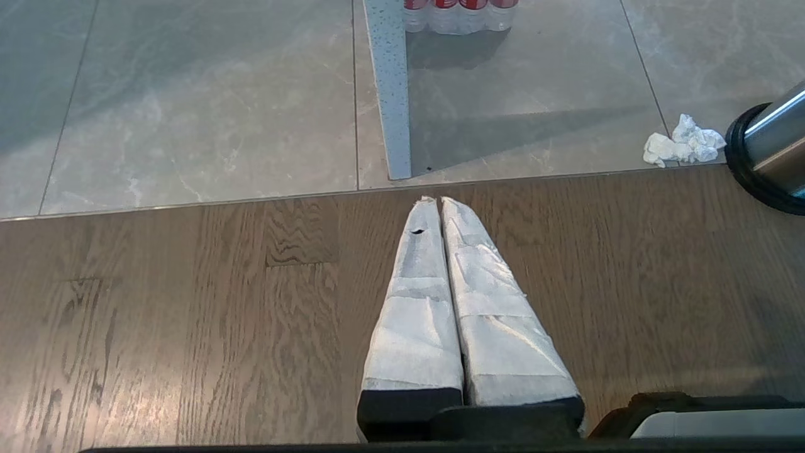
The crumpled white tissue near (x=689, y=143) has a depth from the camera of 0.772 m.
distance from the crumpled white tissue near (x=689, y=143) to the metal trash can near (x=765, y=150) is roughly 0.113 m
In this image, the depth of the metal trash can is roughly 0.719 m.
